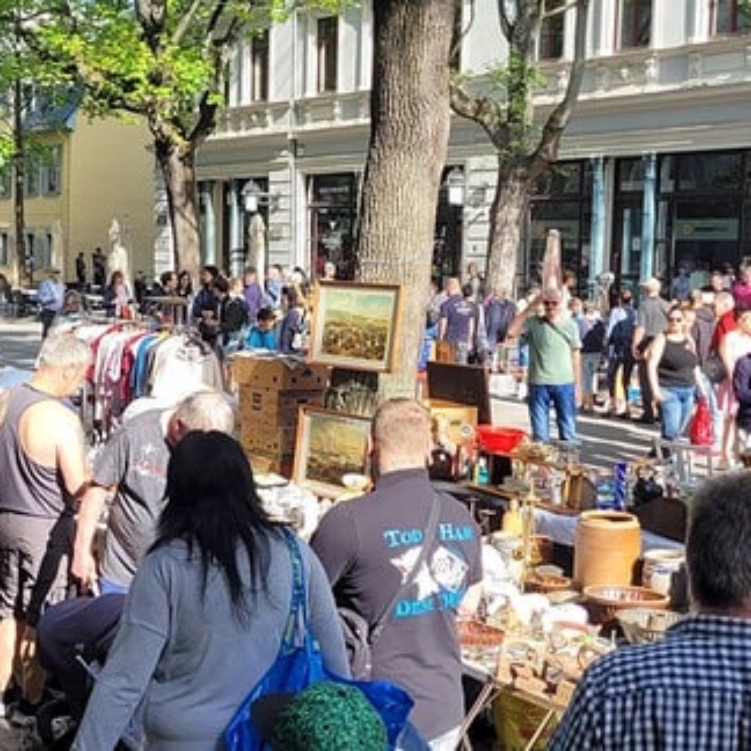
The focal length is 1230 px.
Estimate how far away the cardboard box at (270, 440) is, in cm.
804.7
